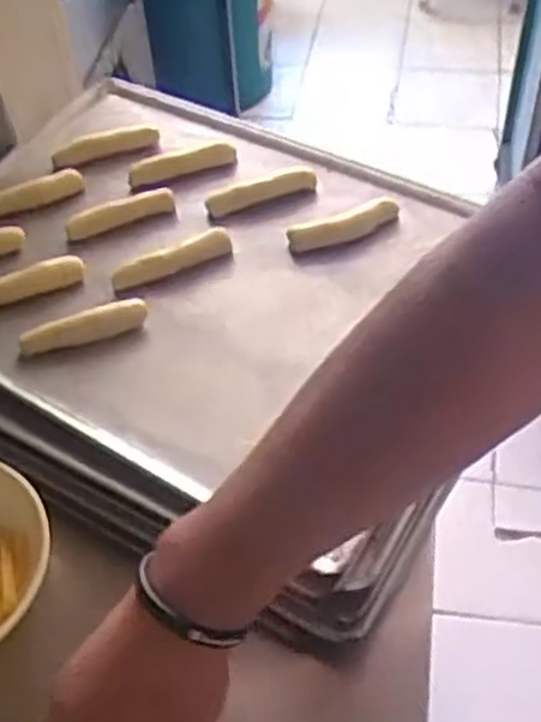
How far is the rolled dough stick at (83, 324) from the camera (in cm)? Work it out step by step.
Endpoints: (18, 345), (148, 311)
Real size ≈ 9.6 cm
Size in pixels = √((148 - 18)² + (345 - 311)²) = 134 px
Focal length ≈ 890 px
Distance = focal length · real size / size in pixels = 890 · 9.6 / 134 = 63.8 cm
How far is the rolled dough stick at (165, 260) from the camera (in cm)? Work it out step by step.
Endpoints: (112, 283), (230, 236)
Real size ≈ 9.6 cm
Size in pixels = √((230 - 112)² + (283 - 236)²) = 127 px
Distance = focal length · real size / size in pixels = 890 · 9.6 / 127 = 67.3 cm
